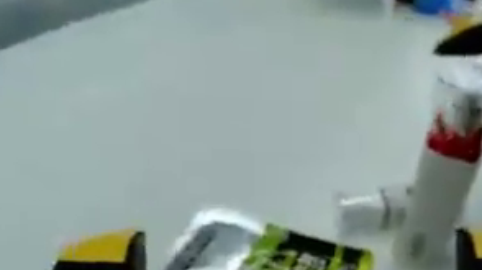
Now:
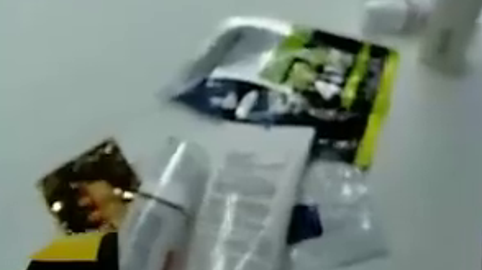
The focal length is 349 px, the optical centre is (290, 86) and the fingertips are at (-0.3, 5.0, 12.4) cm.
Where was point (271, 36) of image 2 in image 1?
[244, 236]
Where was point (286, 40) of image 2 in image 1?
[258, 240]
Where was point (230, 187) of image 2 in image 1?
out of view
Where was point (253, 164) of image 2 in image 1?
out of view
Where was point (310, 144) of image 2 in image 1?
out of view
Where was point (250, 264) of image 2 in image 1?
out of view
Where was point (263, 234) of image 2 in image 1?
out of view
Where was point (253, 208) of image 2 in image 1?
out of view
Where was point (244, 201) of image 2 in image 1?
out of view
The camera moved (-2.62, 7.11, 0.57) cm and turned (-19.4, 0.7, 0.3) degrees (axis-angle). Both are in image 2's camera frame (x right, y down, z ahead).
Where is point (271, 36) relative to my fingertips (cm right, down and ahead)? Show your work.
Match in image 1: (244, 236)
Lens distortion: too large to triangulate
Depth by eye ≈ 29.5 cm
Right of the camera = (x - centre x) · depth / focal length = (271 - 290) · 29.5 / 349 = -1.6 cm
Down from the camera = (y - centre y) · depth / focal length = (36 - 86) · 29.5 / 349 = -4.2 cm
From the fingertips = (right, down, depth) - fingertips = (-1.6, -4.2, 29.5) - (-0.3, 5.0, 12.4) = (-1.3, -9.2, 17.1) cm
If I closed now, would that point be between the fingertips? no
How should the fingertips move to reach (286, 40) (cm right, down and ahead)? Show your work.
Match in image 1: (258, 240)
Lens distortion: too large to triangulate
Depth by eye ≈ 29.2 cm
Right of the camera = (x - centre x) · depth / focal length = (286 - 290) · 29.2 / 349 = -0.3 cm
Down from the camera = (y - centre y) · depth / focal length = (40 - 86) · 29.2 / 349 = -3.8 cm
From the fingertips = (right, down, depth) - fingertips = (-0.3, -3.8, 29.2) - (-0.3, 5.0, 12.4) = (0.0, -8.8, 16.8) cm
If I closed now, would that point be between the fingertips? no
